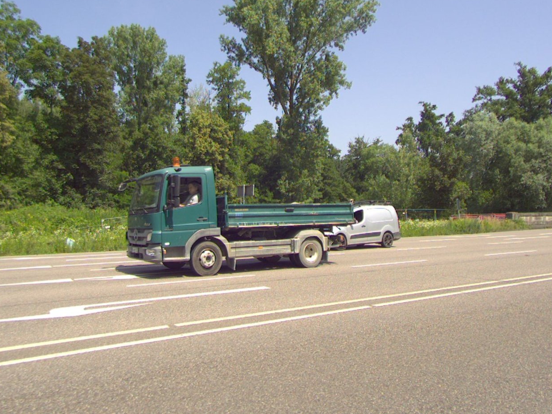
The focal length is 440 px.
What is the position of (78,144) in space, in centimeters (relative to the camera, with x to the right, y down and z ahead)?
(-1674, -510, 3554)

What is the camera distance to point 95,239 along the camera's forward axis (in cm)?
1833

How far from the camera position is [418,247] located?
1758cm

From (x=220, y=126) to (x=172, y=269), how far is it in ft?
127

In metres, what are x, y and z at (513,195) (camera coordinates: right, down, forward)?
(28.65, -1.41, 56.40)

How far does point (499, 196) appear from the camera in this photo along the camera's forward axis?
57959 millimetres

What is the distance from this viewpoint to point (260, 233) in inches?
464

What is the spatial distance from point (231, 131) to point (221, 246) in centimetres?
4677

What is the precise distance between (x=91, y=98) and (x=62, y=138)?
3698 millimetres

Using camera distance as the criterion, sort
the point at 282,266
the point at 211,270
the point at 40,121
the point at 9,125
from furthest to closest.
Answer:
the point at 40,121
the point at 9,125
the point at 282,266
the point at 211,270

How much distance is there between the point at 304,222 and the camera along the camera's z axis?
11772 millimetres

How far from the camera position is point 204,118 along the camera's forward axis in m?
48.2

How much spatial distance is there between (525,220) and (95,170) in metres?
36.5

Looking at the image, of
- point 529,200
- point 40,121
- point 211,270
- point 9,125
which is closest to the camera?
point 211,270

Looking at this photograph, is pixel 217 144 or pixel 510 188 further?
pixel 510 188

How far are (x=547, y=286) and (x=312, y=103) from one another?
51.0 meters

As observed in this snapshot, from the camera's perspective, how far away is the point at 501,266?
1092cm

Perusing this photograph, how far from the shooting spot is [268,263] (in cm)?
1210

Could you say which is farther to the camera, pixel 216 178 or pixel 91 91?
pixel 91 91

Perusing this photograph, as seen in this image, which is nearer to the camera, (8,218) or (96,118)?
(8,218)

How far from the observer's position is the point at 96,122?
32460mm

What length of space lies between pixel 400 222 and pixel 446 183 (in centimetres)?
2517

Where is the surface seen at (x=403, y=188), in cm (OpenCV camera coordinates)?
(1255, -178, 4504)
